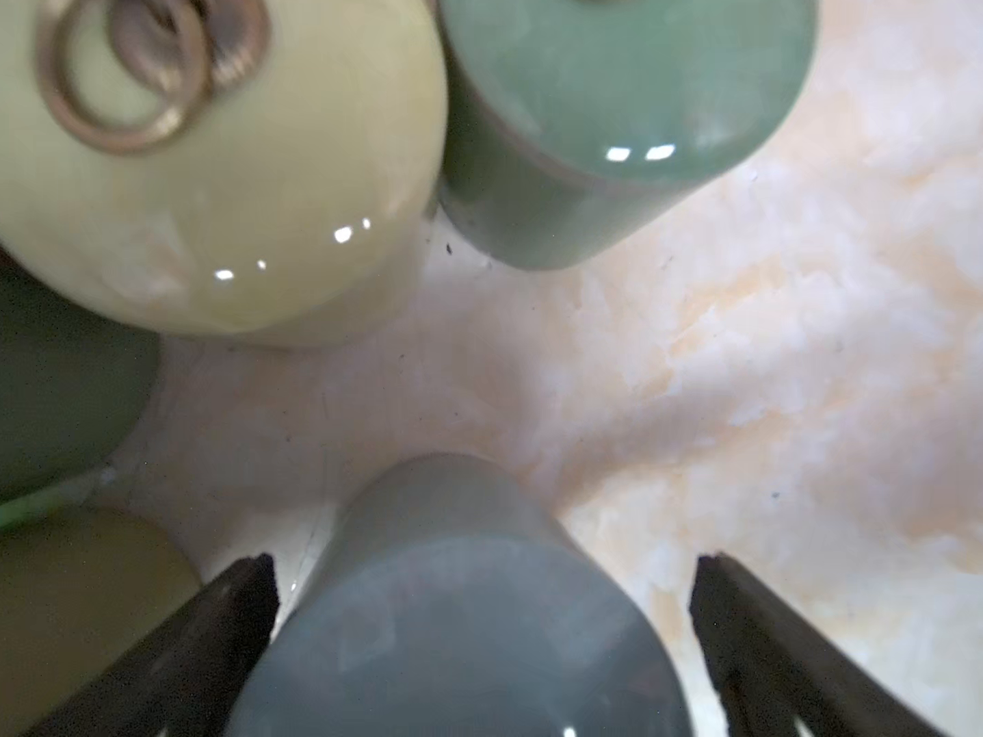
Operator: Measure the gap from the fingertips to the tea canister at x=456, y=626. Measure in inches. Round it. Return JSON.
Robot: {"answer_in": 1}
